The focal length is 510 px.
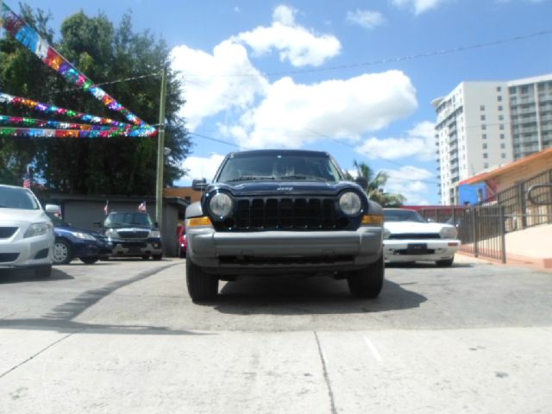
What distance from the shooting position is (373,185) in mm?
42375

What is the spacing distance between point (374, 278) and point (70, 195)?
72.0 ft

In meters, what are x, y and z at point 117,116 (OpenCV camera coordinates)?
(-8.11, -4.66, 26.17)

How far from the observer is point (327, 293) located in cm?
619

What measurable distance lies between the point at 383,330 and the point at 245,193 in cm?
179

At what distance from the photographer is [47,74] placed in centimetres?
2636

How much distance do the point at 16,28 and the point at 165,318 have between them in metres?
7.38

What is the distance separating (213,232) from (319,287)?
238 cm

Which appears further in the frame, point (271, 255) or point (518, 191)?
point (518, 191)

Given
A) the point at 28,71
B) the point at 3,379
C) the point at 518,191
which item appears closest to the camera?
the point at 3,379

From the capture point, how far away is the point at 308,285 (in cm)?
689

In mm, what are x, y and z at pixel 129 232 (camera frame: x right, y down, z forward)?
(-4607, 802, 16094)

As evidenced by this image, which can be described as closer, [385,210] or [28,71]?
[385,210]

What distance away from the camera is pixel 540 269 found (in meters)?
8.45

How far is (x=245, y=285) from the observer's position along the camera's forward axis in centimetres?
694

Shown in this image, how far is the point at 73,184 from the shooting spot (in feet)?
92.3

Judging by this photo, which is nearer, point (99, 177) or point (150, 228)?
point (150, 228)

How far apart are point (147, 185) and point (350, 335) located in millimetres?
25884

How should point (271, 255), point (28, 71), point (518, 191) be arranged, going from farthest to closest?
point (28, 71)
point (518, 191)
point (271, 255)

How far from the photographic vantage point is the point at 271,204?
4.92m

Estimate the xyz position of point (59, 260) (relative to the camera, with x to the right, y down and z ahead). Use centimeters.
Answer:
(-482, 118, 1134)

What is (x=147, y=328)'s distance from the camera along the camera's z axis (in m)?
4.48

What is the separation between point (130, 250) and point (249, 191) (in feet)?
39.0
